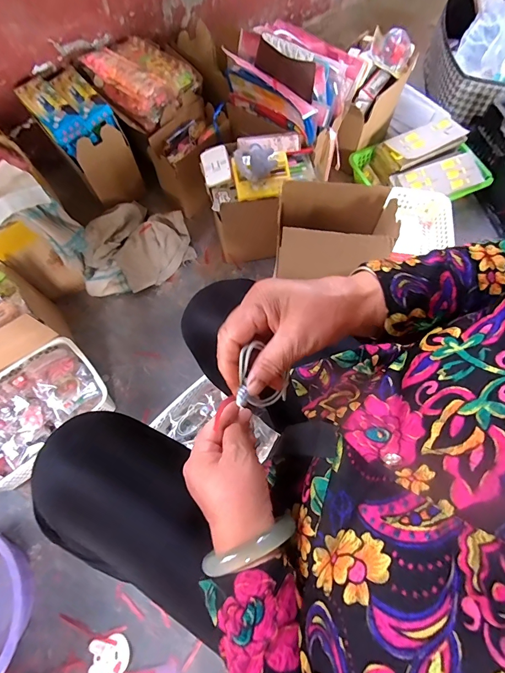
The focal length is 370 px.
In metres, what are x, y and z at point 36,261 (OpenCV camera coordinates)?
(-0.453, -0.156, 0.777)

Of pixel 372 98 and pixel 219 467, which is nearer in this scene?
pixel 219 467

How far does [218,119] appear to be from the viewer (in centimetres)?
94.8

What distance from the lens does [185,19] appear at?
1.087 m

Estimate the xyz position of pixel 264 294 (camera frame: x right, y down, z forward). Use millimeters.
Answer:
(8, -30, 265)

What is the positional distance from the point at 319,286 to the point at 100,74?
3.210ft

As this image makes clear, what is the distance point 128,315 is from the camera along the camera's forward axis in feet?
2.971

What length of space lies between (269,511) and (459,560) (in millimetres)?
138

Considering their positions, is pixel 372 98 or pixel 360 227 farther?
pixel 372 98

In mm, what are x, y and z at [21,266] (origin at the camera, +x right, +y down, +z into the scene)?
(-477, -144, 766)

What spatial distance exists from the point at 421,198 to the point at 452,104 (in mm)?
544

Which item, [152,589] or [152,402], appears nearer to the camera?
[152,589]

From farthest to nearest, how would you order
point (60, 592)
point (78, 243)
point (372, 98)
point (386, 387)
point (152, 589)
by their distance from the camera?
1. point (372, 98)
2. point (78, 243)
3. point (60, 592)
4. point (152, 589)
5. point (386, 387)

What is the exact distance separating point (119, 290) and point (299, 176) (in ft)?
1.681

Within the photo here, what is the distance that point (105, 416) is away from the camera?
0.388m

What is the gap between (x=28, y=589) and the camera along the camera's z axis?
2.149 feet

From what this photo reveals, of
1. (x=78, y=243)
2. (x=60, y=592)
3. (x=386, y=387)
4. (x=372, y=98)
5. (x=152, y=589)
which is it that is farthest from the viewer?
(x=372, y=98)

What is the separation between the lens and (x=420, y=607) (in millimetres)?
163

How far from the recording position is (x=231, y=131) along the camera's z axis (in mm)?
925

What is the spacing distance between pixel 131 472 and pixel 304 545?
0.609 feet

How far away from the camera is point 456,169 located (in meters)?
0.945

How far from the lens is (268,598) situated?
0.776 feet

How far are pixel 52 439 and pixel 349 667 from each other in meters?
0.308
